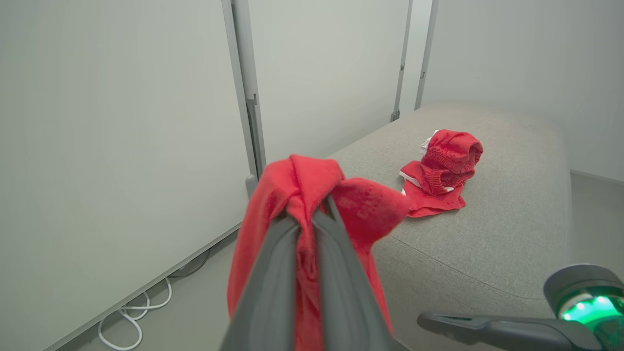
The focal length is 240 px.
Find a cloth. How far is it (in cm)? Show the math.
Position in the image: (436, 176)
Opposite edges: (423, 216), (451, 130)
Span in the image = √((451 − 423)² + (216 − 130)²) = 90 px
Physical span ≈ 16.9 cm
Distance from the camera = focal length × physical span ÷ span in the image = 240 × 16.9 ÷ 90 = 45.1 cm
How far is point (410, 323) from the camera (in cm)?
41.1
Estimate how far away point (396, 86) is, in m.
1.429
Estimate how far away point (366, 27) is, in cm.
102.5
